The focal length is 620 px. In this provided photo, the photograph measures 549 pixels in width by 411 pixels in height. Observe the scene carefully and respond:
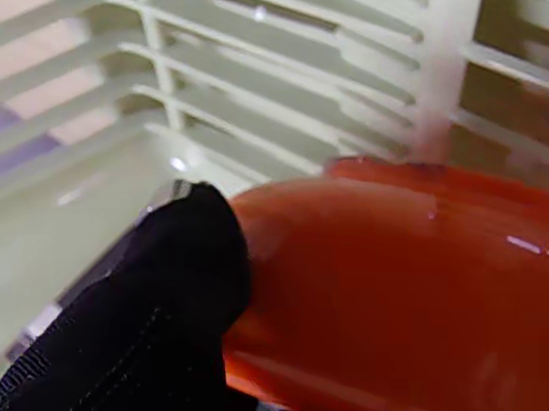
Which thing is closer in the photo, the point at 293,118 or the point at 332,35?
the point at 332,35

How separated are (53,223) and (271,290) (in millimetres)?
197

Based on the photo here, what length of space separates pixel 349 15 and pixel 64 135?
15.9 cm

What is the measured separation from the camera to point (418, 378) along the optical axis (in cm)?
9.5

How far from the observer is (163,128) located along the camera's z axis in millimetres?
272

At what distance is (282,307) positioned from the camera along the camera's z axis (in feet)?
0.348

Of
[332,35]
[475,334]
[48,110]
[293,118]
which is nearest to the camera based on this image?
[475,334]

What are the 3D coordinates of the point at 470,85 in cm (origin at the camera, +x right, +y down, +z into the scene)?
(5.1, -3.1, 16.9)

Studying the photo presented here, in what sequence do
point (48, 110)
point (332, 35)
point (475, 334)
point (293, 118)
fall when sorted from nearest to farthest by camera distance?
point (475, 334) < point (332, 35) < point (293, 118) < point (48, 110)

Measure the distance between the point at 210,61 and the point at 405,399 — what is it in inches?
6.48

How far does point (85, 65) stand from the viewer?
0.247 metres

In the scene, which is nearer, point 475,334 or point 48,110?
point 475,334

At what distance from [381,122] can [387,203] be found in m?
0.091

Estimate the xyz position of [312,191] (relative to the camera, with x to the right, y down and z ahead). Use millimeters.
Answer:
(7, -2, 118)

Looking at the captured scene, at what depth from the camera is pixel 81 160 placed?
0.909 feet

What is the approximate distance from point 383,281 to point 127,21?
0.578 ft

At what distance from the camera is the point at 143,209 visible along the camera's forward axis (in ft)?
0.948

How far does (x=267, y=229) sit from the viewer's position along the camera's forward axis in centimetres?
11.5

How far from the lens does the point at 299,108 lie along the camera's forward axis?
0.699ft

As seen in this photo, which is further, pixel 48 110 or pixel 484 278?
pixel 48 110

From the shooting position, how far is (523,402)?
0.300 ft

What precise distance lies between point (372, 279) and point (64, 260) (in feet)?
0.673

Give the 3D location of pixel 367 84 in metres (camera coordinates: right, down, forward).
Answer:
(0.027, -0.035, 0.187)
